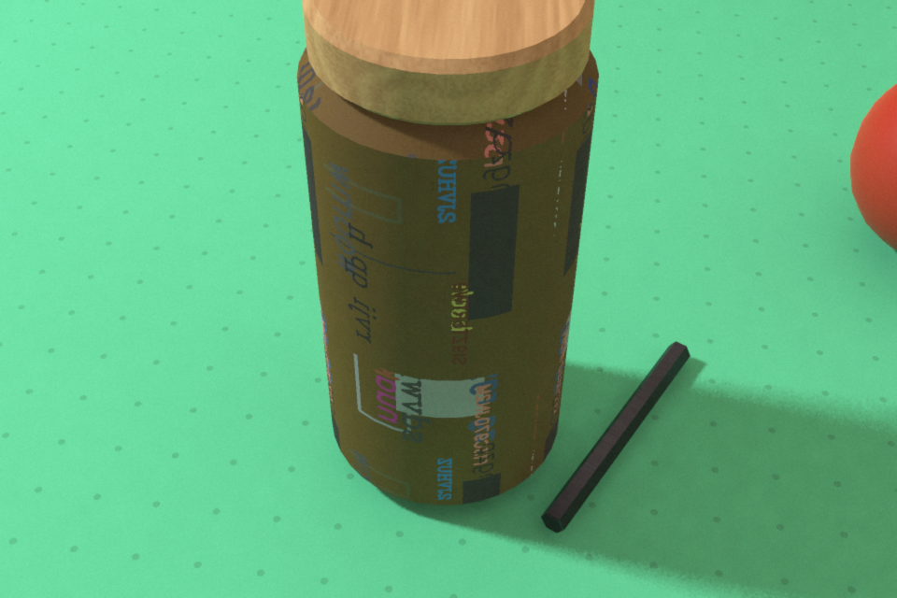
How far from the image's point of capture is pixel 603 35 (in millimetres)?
482

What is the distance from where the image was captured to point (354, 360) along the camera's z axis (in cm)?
27.4

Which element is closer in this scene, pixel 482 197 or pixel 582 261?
pixel 482 197

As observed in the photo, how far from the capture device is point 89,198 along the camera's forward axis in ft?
1.316

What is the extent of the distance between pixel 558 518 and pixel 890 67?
0.903ft

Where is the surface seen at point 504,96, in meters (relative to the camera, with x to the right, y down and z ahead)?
(0.011, -0.039, 0.216)

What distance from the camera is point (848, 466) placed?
31.8 centimetres

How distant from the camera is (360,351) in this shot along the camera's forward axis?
270 mm

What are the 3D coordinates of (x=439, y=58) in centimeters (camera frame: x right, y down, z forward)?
(-0.2, -4.5, 21.0)

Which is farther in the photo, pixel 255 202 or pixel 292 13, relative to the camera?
pixel 292 13

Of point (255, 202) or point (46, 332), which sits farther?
point (255, 202)

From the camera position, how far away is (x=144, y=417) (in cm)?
32.9

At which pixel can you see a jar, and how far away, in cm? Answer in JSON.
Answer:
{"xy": [447, 230], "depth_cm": 23.3}

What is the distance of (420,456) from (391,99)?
0.106 metres

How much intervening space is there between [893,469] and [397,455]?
0.142 m

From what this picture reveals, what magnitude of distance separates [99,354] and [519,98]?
0.611ft

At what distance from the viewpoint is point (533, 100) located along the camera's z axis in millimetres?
220

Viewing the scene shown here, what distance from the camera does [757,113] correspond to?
442 millimetres
